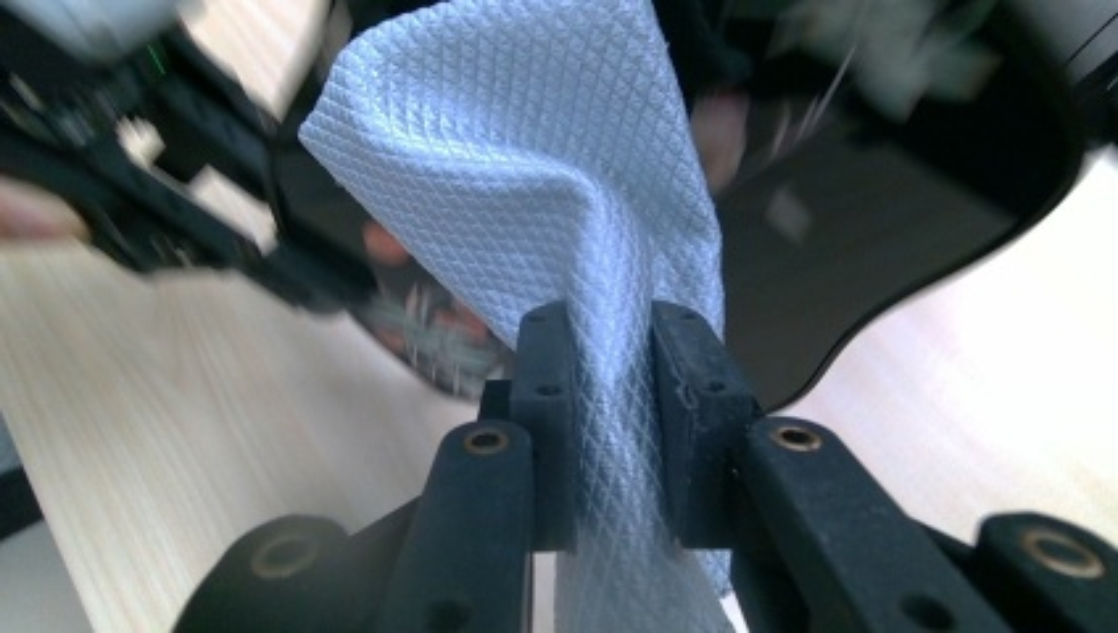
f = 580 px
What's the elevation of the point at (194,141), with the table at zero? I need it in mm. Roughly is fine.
122 mm
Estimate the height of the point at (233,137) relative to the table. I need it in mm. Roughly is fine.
122 mm
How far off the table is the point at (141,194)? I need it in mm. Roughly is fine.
135 mm
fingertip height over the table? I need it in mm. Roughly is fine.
172 mm
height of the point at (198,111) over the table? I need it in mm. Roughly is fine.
131 mm
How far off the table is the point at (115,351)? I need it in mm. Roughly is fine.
0 mm
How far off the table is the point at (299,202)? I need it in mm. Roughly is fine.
124 mm
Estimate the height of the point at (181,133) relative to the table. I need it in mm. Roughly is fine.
125 mm
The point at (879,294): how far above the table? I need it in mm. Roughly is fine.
137 mm
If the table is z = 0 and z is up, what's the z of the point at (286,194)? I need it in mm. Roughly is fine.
126 mm
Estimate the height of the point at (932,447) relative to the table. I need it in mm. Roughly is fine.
0 mm
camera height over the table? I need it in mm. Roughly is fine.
278 mm
